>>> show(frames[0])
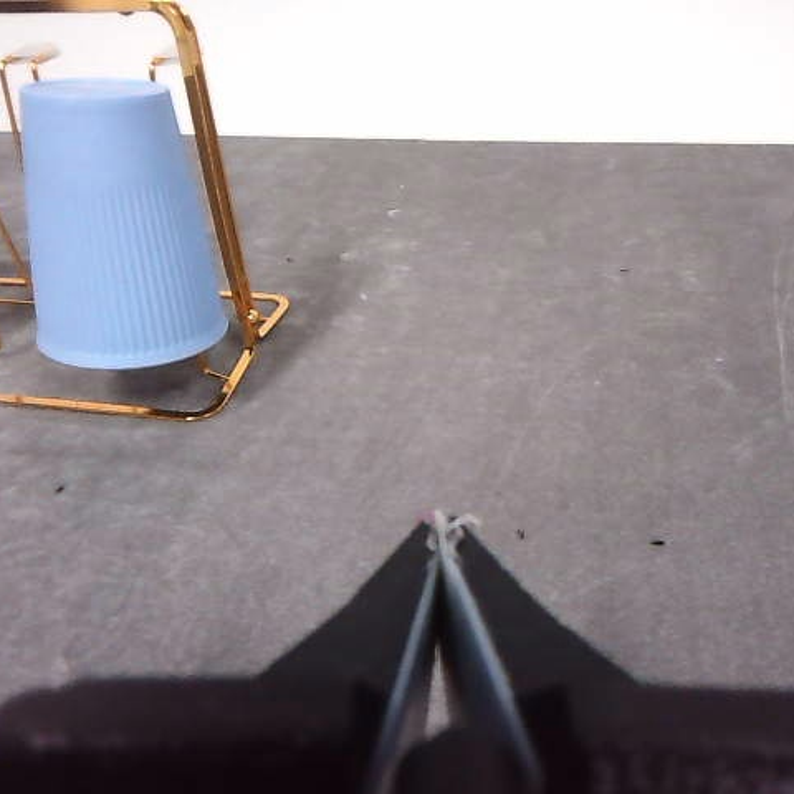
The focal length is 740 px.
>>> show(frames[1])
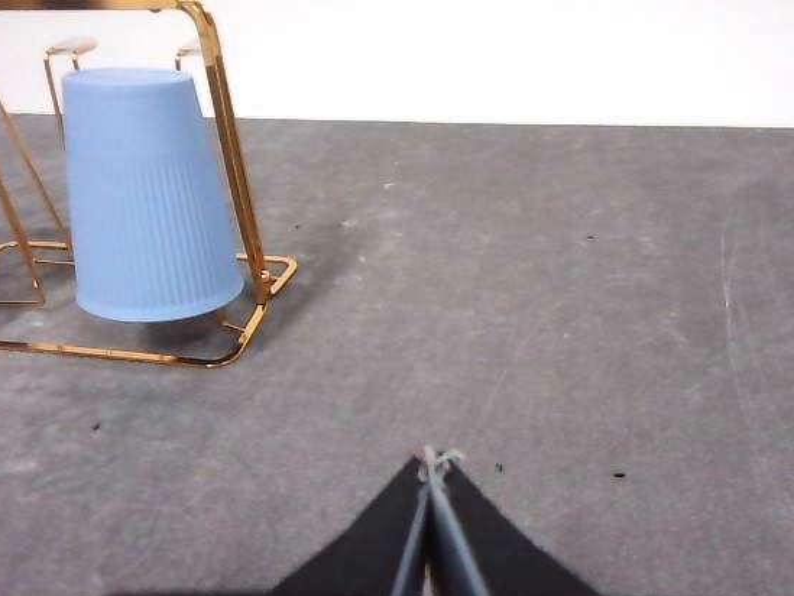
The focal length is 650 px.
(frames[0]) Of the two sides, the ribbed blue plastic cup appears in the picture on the left.
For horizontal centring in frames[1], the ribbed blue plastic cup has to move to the right.
